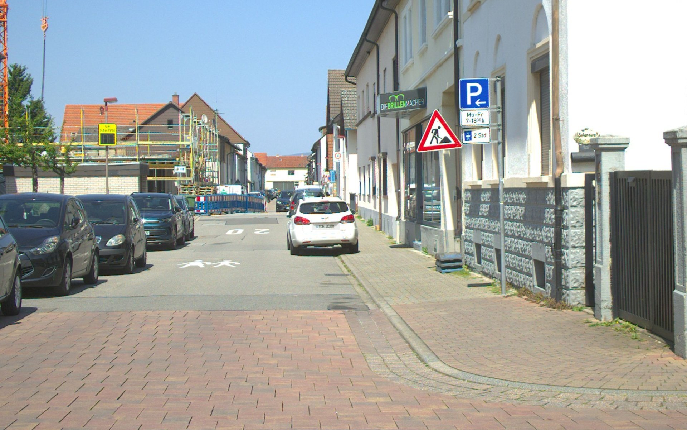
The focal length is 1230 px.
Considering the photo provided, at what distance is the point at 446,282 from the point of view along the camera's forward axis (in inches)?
805

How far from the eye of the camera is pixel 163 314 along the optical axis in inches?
637

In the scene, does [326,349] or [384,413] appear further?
[326,349]

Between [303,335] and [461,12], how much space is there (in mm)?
13274

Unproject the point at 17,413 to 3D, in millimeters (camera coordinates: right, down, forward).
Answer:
(-2252, 1402, 8532)

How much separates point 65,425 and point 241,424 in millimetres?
1158

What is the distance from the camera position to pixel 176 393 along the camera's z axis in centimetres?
942

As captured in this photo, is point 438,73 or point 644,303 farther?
point 438,73

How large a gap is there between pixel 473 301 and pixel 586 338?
4.77 meters

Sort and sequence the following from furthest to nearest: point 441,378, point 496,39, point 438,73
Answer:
point 438,73, point 496,39, point 441,378

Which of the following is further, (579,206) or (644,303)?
(579,206)

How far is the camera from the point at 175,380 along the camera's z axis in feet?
33.4

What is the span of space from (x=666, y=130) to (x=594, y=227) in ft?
4.55

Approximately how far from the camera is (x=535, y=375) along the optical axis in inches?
389

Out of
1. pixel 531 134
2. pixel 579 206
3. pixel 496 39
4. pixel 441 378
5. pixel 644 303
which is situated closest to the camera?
pixel 441 378

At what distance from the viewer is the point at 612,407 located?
342 inches

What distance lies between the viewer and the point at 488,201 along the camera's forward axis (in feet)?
69.1

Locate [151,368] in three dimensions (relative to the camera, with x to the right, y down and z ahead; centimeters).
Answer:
(-168, 139, 1082)

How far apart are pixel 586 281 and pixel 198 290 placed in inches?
304

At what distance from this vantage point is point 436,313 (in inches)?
614

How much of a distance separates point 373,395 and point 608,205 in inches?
178

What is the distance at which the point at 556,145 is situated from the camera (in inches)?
639

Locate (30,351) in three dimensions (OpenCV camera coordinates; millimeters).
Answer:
(-3136, 1408, 12360)
